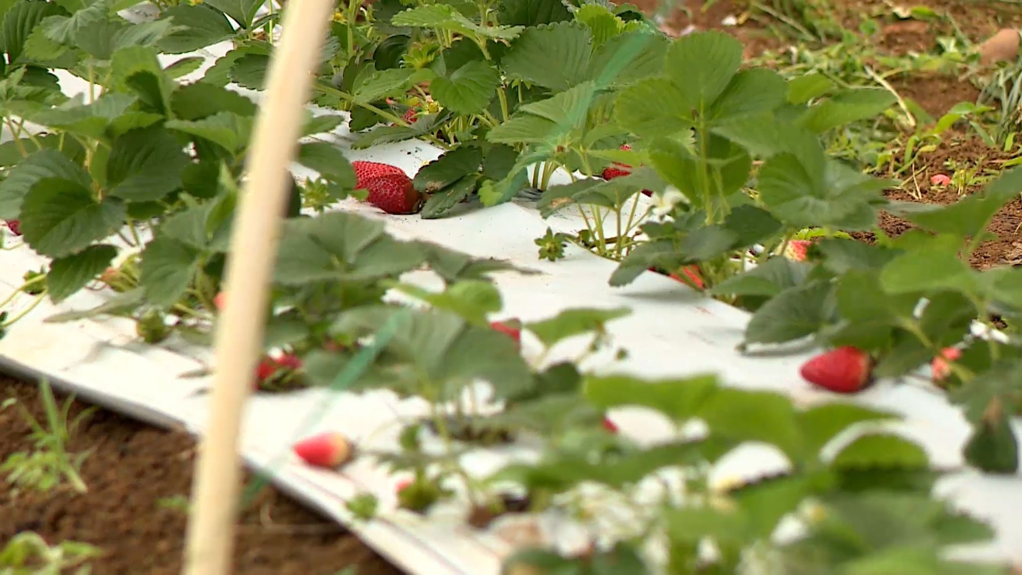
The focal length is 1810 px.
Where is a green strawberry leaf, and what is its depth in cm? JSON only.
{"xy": [651, 394], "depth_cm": 88.5}
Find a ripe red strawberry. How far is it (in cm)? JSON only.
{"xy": [839, 369], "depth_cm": 113.5}
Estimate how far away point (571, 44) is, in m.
1.57
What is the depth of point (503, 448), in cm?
106.8
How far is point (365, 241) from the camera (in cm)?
114.4
